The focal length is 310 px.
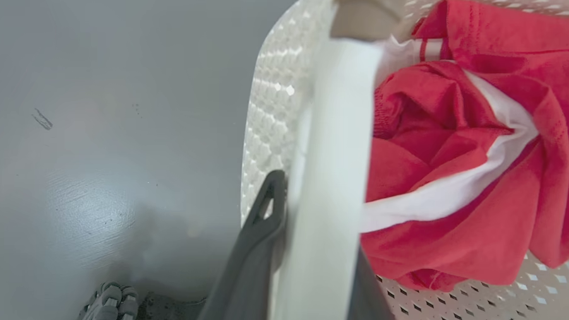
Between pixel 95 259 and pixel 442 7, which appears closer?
pixel 442 7

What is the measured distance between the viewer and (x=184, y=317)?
387 mm

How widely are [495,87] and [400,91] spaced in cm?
5.1

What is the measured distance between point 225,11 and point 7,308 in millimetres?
441

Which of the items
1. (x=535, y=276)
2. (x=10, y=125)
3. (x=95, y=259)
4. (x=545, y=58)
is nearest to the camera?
(x=545, y=58)

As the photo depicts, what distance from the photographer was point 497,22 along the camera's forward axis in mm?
163

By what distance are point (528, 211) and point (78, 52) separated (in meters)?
0.407

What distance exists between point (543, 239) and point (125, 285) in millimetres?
440

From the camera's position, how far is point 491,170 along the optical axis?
0.550 feet

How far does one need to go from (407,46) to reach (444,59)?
23mm

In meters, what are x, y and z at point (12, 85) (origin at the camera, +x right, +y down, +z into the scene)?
(-0.278, -0.076, 0.309)

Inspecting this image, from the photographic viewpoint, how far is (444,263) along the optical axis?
16.8 cm

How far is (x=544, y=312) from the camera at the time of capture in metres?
0.219

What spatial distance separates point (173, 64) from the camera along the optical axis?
13.76 inches

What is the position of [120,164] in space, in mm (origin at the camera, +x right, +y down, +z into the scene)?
(-192, 5, 363)

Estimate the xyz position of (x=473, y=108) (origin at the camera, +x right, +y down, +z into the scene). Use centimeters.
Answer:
(10.8, -2.9, 17.5)

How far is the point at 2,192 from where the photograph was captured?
326 mm

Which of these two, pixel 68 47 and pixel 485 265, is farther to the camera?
pixel 68 47

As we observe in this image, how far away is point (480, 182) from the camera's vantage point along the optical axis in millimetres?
167

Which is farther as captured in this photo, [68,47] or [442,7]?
[68,47]

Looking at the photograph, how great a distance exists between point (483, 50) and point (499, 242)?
0.105 metres

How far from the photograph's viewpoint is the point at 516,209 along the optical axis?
16.1 centimetres

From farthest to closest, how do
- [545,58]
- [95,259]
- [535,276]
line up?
1. [95,259]
2. [535,276]
3. [545,58]
